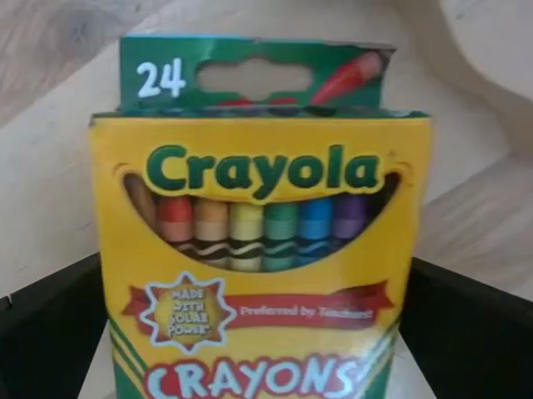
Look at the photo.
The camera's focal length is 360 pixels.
distance from fingertips to the crayon box located at (x=259, y=192)?
A: 1.9 centimeters
B: 2.9 centimeters
C: 1.2 centimeters
D: 4.4 centimeters
=> D
